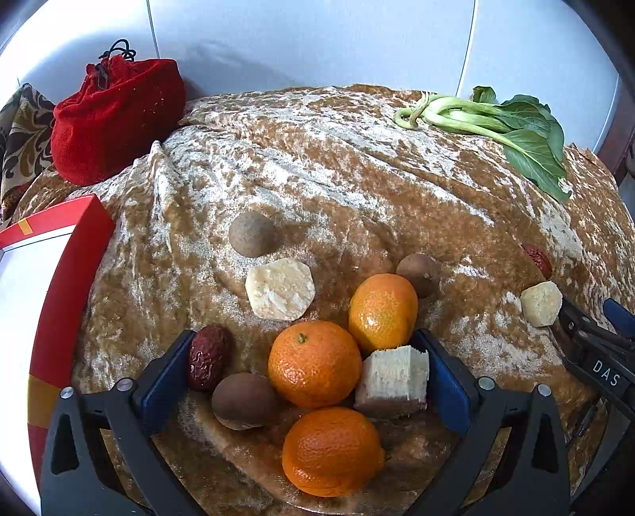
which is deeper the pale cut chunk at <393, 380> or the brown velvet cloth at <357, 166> The brown velvet cloth.
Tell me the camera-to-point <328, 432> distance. 6.2 cm.
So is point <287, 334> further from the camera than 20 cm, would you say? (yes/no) No.
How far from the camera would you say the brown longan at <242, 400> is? 7.1 cm.
